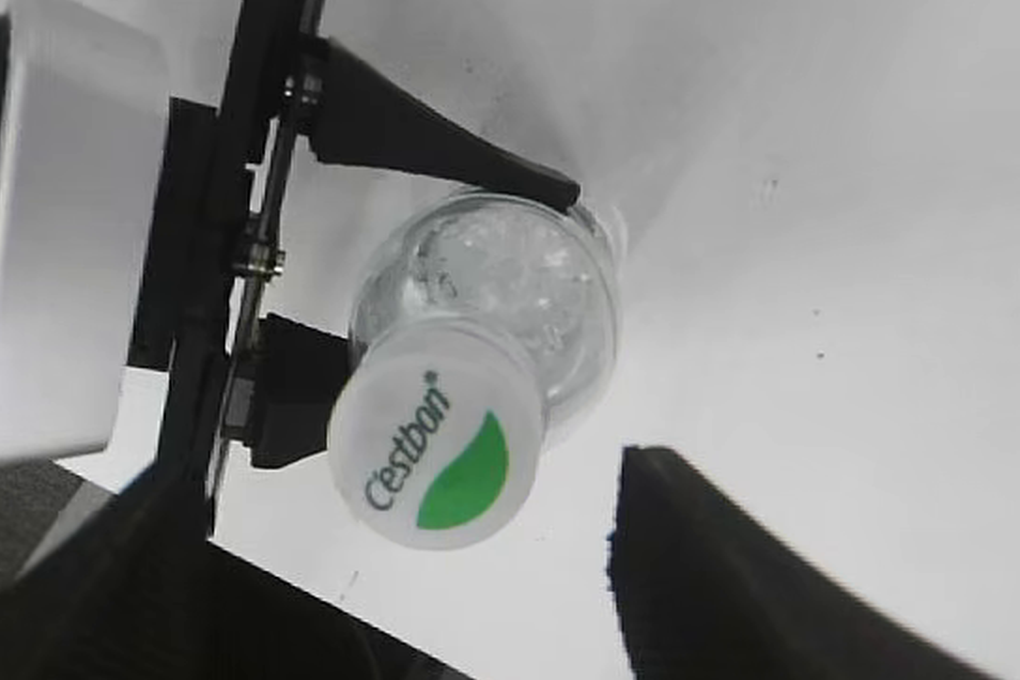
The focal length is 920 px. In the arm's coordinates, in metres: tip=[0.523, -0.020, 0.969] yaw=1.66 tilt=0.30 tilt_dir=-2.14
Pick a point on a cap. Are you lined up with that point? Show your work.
Cap: pixel (436, 434)
Where the gripper would land: (437, 473)
Gap right in the image: about 0.000 m
Gap up in the image: about 0.006 m
Image right, in the arm's axes = (cos(yaw), sin(yaw)) = (cos(1.66), sin(1.66)) = (-0.089, 0.996)
Image up, in the arm's axes = (-sin(yaw), cos(yaw)) = (-0.996, -0.089)
Move = gap right * image right + gap up * image up = 0.000 * (-0.089, 0.996) + 0.006 * (-0.996, -0.089) = (-0.006, -0.001) m
New position = tip + move = (0.523, -0.020) + (-0.006, -0.001) = (0.517, -0.021) m
Distance to move = sqrt((-0.006)^2 + (-0.001)^2) = 0.006 m
Lined up (within 0.02 m)? 0.006 < 0.02, so yes
